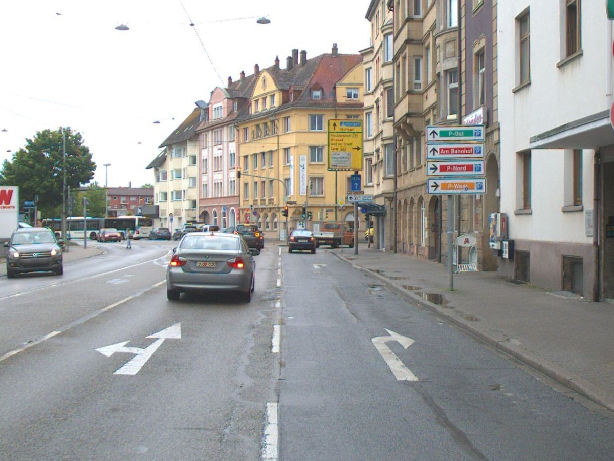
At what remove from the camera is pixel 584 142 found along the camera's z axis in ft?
53.7

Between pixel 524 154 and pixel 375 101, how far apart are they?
3565cm

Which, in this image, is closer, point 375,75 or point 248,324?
point 248,324

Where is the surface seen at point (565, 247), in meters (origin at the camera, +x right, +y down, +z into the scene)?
(6.03, 0.37, 18.99)

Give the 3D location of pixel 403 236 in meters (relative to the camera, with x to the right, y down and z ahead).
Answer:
(5.36, 0.35, 45.45)

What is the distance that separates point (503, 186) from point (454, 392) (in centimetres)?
1718

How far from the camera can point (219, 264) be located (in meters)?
16.4

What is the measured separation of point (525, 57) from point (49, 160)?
62940mm

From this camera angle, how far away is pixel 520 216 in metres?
22.8

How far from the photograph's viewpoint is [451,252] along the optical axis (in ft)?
107

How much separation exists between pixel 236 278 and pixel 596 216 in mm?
7465

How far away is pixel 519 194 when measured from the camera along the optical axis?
75.7 ft

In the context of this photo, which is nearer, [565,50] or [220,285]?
[220,285]

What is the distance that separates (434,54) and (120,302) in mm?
23541

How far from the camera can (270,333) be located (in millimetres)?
12333

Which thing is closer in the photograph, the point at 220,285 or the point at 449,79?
the point at 220,285

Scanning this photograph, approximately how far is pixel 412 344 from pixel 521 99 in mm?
12945

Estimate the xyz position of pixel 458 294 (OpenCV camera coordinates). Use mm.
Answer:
(3480, 1403, 18870)

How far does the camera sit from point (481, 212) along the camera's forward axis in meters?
27.4

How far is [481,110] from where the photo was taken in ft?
85.6

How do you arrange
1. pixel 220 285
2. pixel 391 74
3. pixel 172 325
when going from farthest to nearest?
1. pixel 391 74
2. pixel 220 285
3. pixel 172 325

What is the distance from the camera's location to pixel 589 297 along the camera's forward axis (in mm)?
16956

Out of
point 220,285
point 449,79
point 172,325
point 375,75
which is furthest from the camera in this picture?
point 375,75
